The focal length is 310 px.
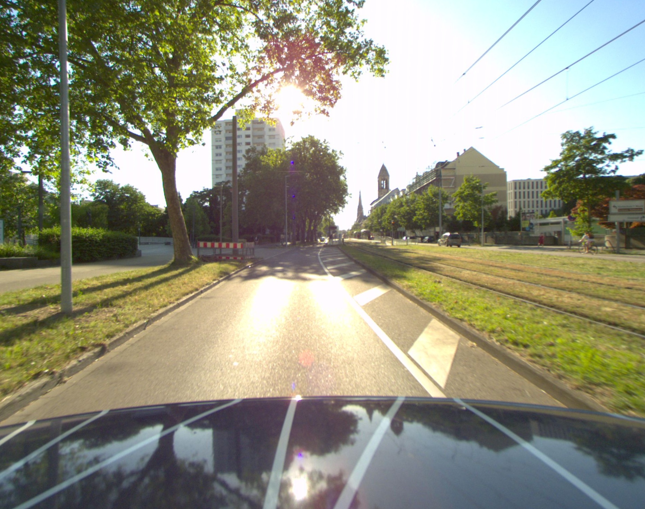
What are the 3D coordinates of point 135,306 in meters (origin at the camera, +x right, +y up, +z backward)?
(-4.06, -1.12, -6.46)

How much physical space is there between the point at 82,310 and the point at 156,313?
138 centimetres

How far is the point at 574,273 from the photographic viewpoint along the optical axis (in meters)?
12.3

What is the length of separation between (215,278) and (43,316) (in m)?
5.51

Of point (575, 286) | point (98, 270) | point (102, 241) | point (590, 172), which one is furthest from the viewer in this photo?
point (590, 172)

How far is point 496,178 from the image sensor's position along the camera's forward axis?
73.2 m

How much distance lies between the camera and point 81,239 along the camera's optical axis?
14.4 meters

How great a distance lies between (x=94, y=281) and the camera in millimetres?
9146

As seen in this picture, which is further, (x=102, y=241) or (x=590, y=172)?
(x=590, y=172)

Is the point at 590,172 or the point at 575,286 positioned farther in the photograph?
the point at 590,172

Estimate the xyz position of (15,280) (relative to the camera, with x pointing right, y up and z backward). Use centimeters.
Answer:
(-994, -86, -932)

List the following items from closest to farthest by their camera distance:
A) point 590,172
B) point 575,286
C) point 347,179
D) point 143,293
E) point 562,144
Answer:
point 143,293
point 575,286
point 590,172
point 562,144
point 347,179

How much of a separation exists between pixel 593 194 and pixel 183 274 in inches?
1244

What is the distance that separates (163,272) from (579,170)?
1239 inches

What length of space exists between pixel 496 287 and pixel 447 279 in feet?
5.67

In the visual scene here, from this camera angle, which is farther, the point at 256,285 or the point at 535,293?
the point at 256,285

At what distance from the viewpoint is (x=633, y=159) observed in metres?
26.4

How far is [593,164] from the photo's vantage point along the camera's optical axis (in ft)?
85.9

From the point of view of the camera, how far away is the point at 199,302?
311 inches

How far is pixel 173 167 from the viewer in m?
12.0

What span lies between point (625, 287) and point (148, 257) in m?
22.3

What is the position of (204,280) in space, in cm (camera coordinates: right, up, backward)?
(-399, -87, -1016)

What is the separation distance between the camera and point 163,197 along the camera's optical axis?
39.5ft
